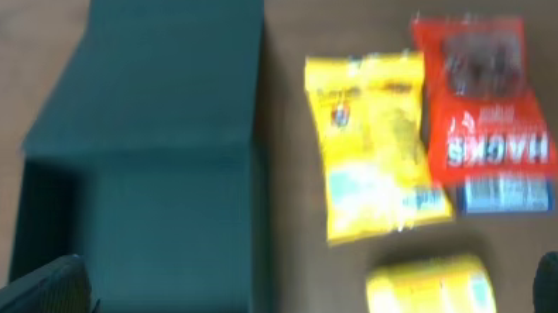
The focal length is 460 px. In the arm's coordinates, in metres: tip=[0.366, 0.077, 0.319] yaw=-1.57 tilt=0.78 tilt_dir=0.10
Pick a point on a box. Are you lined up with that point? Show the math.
Box: at (144, 191)
Going straight down, the gripper lands at: (345, 290)
Offset right in the image ~ -0.192 m
Offset up in the image ~ 0.090 m
Image right, in the arm's axes = (cos(yaw), sin(yaw)) = (cos(-1.57), sin(-1.57)) = (0.001, -1.000)
Image up, in the arm's axes = (-sin(yaw), cos(yaw)) = (1.000, 0.001)
Move = offset right * image right + offset up * image up = -0.192 * (0.001, -1.000) + 0.090 * (1.000, 0.001) = (0.090, 0.192) m
Target = tip + move = (0.366, 0.077) + (0.090, 0.192) = (0.456, 0.269) m
Distance to move = sqrt(0.090**2 + 0.192**2) = 0.212 m
Lined up (within 0.02 m)? 0.212 >= 0.02, so no
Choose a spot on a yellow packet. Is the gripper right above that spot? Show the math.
Yellow packet: at (363, 90)
Going straight down, the gripper lands at: (345, 290)
Offset right in the image ~ 0.023 m
Offset up in the image ~ 0.176 m
Image right, in the arm's axes = (cos(yaw), sin(yaw)) = (cos(-1.57), sin(-1.57)) = (0.001, -1.000)
Image up, in the arm's axes = (-sin(yaw), cos(yaw)) = (1.000, 0.001)
Move = offset right * image right + offset up * image up = 0.023 * (0.001, -1.000) + 0.176 * (1.000, 0.001) = (0.176, -0.023) m
Target = tip + move = (0.366, 0.077) + (0.176, -0.023) = (0.542, 0.054) m
Distance to move = sqrt(0.176**2 + (-0.023)**2) = 0.177 m
Lined up (within 0.02 m)? 0.177 >= 0.02, so no
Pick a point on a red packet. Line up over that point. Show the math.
Red packet: at (489, 138)
Going straight down, the gripper lands at: (345, 290)
Offset right in the image ~ 0.131 m
Offset up in the image ~ 0.127 m
Image right, in the arm's axes = (cos(yaw), sin(yaw)) = (cos(-1.57), sin(-1.57)) = (0.001, -1.000)
Image up, in the arm's axes = (-sin(yaw), cos(yaw)) = (1.000, 0.001)
Move = offset right * image right + offset up * image up = 0.131 * (0.001, -1.000) + 0.127 * (1.000, 0.001) = (0.127, -0.131) m
Target = tip + move = (0.366, 0.077) + (0.127, -0.131) = (0.493, -0.054) m
Distance to move = sqrt(0.127**2 + (-0.131)**2) = 0.182 m
Lined up to begin with (within 0.02 m)? 0.182 >= 0.02, so no
